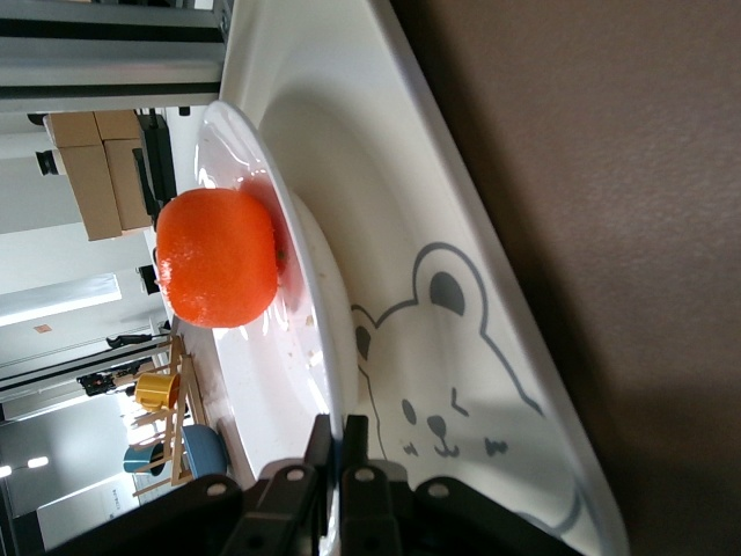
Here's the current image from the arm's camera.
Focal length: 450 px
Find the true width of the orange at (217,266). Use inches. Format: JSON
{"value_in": 2.2}
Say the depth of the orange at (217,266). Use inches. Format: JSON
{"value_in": 8.2}
